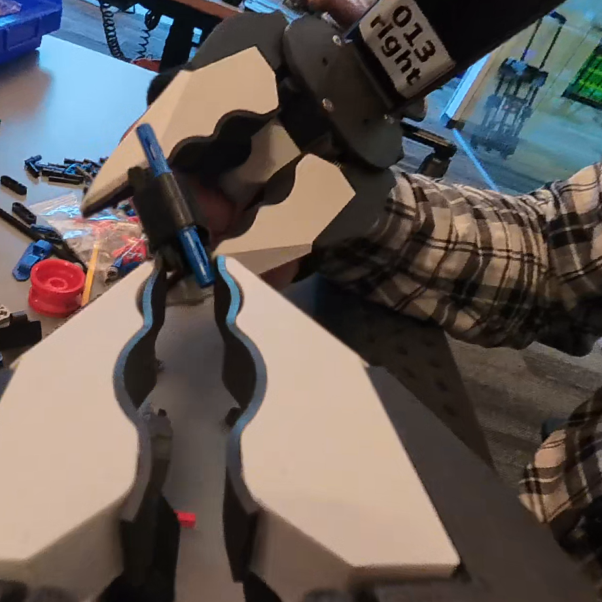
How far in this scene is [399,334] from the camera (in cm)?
38.9

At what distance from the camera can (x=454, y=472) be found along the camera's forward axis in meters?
0.080

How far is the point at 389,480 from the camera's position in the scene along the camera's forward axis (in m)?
0.077

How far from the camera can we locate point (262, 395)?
0.088 metres

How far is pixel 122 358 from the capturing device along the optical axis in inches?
3.59

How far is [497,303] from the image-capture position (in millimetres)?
427

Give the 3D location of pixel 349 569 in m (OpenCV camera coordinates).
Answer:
(0.005, 0.032, 0.064)

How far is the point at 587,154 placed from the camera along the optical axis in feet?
14.034

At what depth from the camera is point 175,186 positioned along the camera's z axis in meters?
0.141

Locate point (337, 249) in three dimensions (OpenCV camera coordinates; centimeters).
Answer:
(1.9, -3.3, 36.6)

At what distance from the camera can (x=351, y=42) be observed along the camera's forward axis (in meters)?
0.251

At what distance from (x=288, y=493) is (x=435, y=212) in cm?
34.4

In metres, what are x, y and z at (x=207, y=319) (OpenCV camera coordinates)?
(-0.064, 0.013, 0.339)
